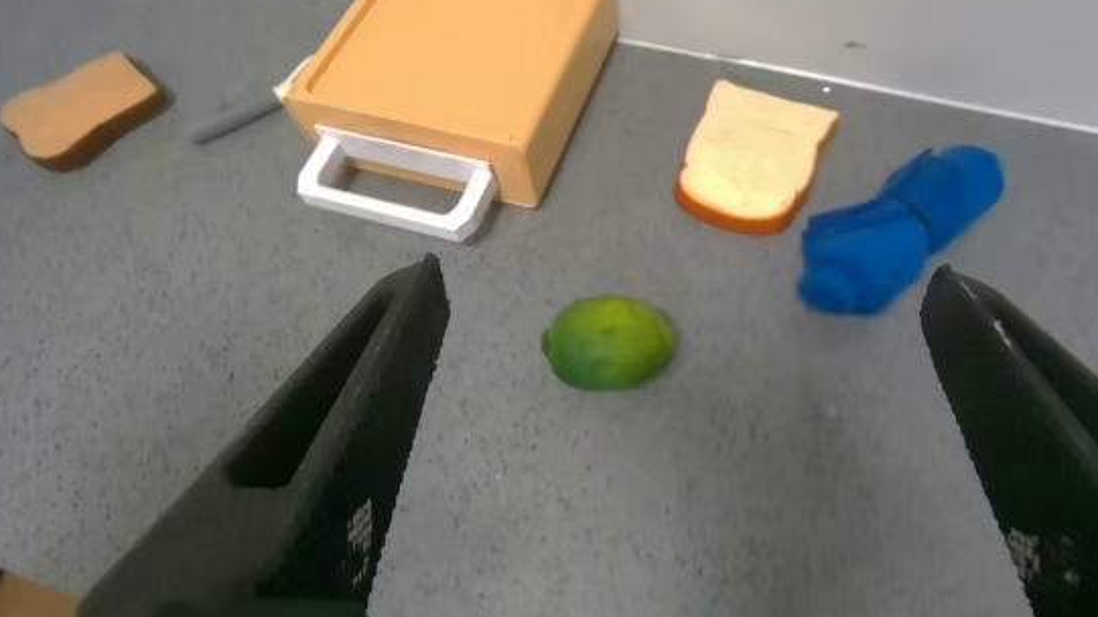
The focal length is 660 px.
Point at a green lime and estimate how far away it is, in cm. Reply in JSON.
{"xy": [609, 337], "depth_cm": 41.2}
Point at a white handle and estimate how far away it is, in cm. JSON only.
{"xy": [344, 145], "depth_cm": 51.7}
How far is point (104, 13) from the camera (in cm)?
66.5
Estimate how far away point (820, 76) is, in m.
0.58
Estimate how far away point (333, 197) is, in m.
0.49
